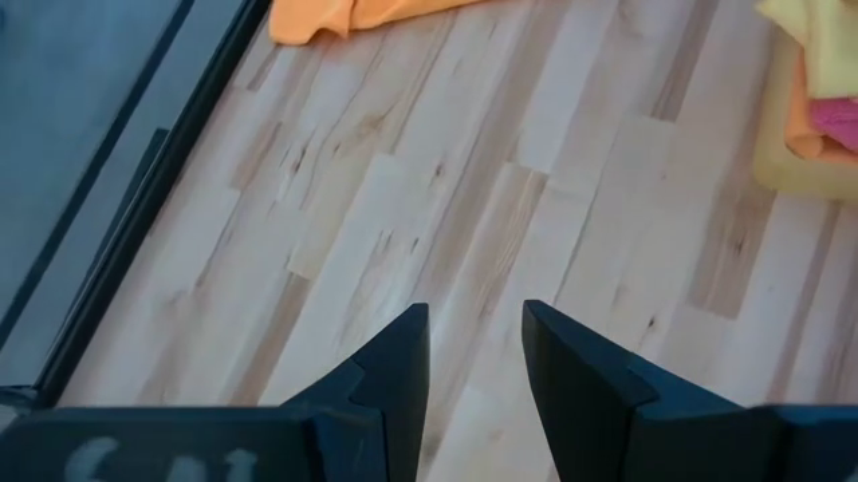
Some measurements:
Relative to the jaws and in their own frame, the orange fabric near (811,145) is 26.8 centimeters right, 1.7 centimeters up and 22.7 centimeters forward.
